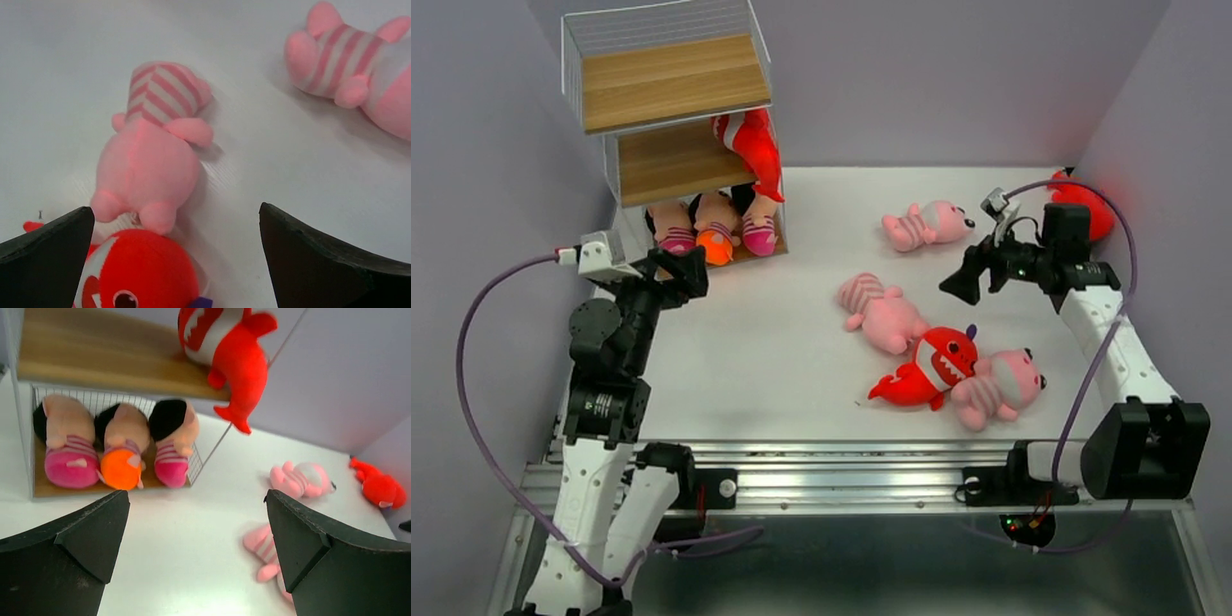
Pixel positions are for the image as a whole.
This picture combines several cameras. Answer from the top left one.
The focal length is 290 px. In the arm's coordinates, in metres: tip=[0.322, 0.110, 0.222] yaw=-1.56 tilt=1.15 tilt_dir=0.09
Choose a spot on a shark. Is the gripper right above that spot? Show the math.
Shark: at (140, 288)
Spot straight below the gripper: (214, 234)
Error right in the image ≈ -0.057 m
Error up in the image ≈ -0.049 m
Image right, in the arm's axes = (cos(yaw), sin(yaw)) = (cos(-1.56), sin(-1.56)) = (0.011, -1.000)
Image up, in the arm's axes = (-sin(yaw), cos(yaw)) = (1.000, 0.011)
Move = error right × image right + error up × image up = -0.057 × (0.011, -1.000) + (-0.049) × (1.000, 0.011) = (-0.050, 0.056) m
Target = tip + move = (0.322, 0.110) + (-0.050, 0.056) = (0.272, 0.166) m
Distance to move = √((-0.050)² + 0.056²) = 0.075 m
Lined up (within 0.02 m)? 0.075 ≥ 0.02, so no
